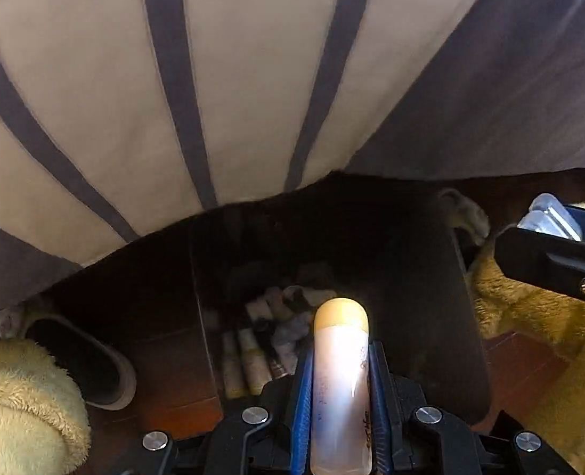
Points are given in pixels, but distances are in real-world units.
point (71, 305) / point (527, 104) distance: 20 in
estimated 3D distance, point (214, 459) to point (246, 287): 13 in
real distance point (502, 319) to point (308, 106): 12 in
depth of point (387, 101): 5 in
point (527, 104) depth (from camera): 5 in
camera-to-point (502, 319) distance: 12 in
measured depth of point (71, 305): 14 in
